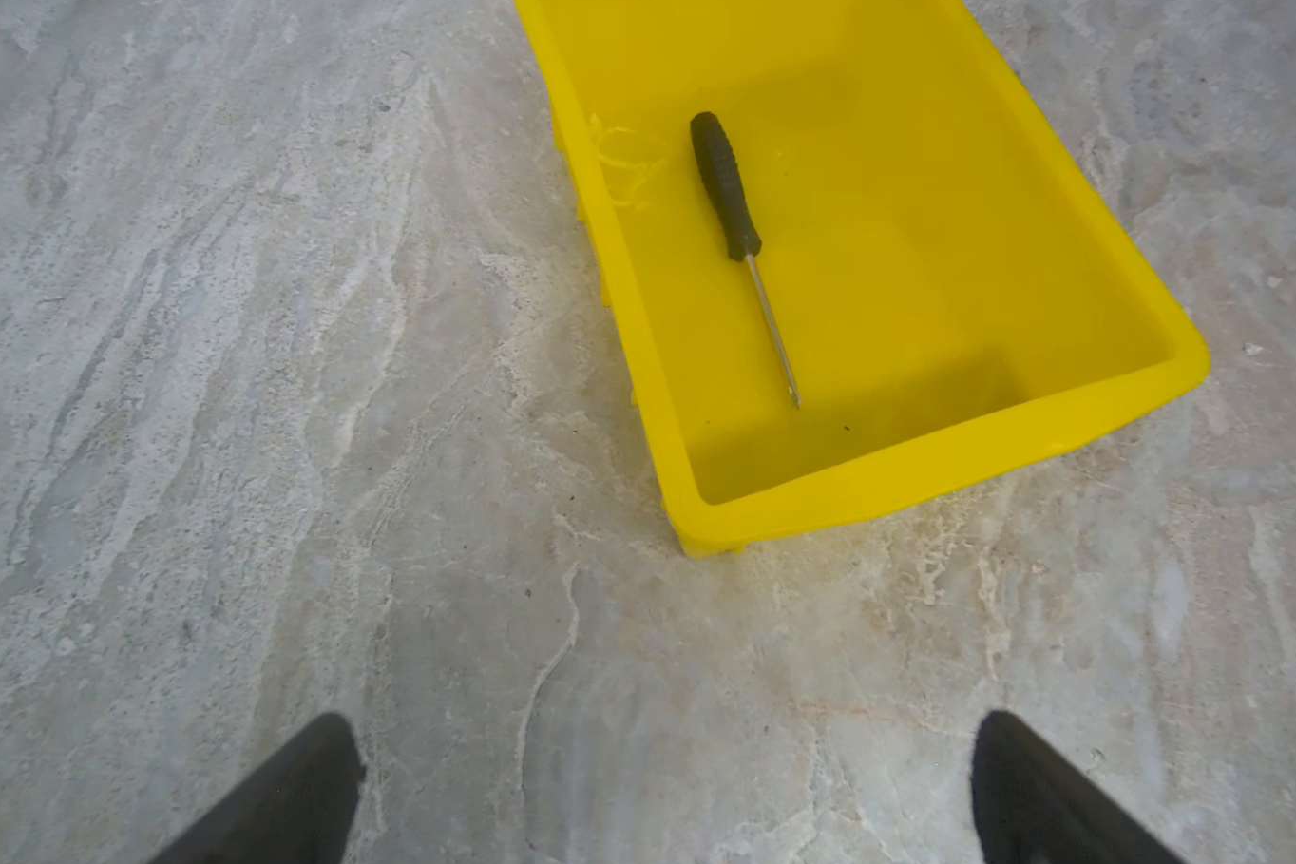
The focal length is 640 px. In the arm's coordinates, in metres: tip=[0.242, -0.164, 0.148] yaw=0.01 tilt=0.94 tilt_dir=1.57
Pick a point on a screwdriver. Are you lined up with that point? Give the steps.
Screwdriver: at (714, 154)
Where the gripper would land if lowered straight down: (655, 737)
Gap right in the picture ≈ 0.028 m
Gap up in the picture ≈ 0.224 m
Picture right, in the arm's axes = (cos(yaw), sin(yaw)) = (cos(0.01), sin(0.01)) = (1.000, 0.010)
Picture up, in the arm's axes = (-sin(yaw), cos(yaw)) = (-0.010, 1.000)
Move = gap right × picture right + gap up × picture up = 0.028 × (1.000, 0.010) + 0.224 × (-0.010, 1.000) = (0.026, 0.224) m
Target = tip + move = (0.242, -0.164) + (0.026, 0.224) = (0.268, 0.060) m
Distance to move = √(0.026² + 0.224²) = 0.226 m
Lined up (within 0.02 m)? 0.226 ≥ 0.02, so no
